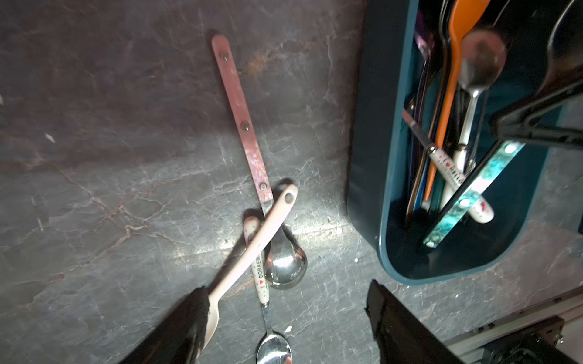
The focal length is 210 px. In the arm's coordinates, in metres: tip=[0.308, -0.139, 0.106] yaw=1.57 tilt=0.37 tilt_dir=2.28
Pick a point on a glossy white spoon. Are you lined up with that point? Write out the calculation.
Glossy white spoon: at (252, 248)
Going straight down, the gripper lands at: (262, 224)
Error right in the picture: about -0.009 m
Error up in the picture: about -0.018 m
Picture right, in the arm's axes = (cos(yaw), sin(yaw)) = (cos(1.57), sin(1.57)) = (0.001, 1.000)
Picture up, in the arm's axes = (-sin(yaw), cos(yaw)) = (-1.000, 0.001)
Move = error right * picture right + error up * picture up = -0.009 * (0.001, 1.000) + (-0.018) * (-1.000, 0.001) = (0.018, -0.009) m
Goal = tip + move = (0.308, -0.139) + (0.018, -0.009) = (0.326, -0.148) m
Distance to move = sqrt(0.018^2 + (-0.009)^2) = 0.02012 m
Lined up (within 0.02 m)? 0.02012 >= 0.02, so no
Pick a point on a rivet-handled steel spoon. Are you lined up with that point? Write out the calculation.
Rivet-handled steel spoon: at (240, 126)
Going straight down, the gripper lands at: (262, 224)
Error right in the picture: about -0.013 m
Error up in the picture: about 0.074 m
Picture right, in the arm's axes = (cos(yaw), sin(yaw)) = (cos(1.57), sin(1.57)) = (0.001, 1.000)
Picture up, in the arm's axes = (-sin(yaw), cos(yaw)) = (-1.000, 0.001)
Move = error right * picture right + error up * picture up = -0.013 * (0.001, 1.000) + 0.074 * (-1.000, 0.001) = (-0.074, -0.013) m
Goal = tip + move = (0.308, -0.139) + (-0.074, -0.013) = (0.234, -0.152) m
Distance to move = sqrt((-0.074)^2 + (-0.013)^2) = 0.075 m
Lined up (within 0.02 m)? 0.075 >= 0.02, so no
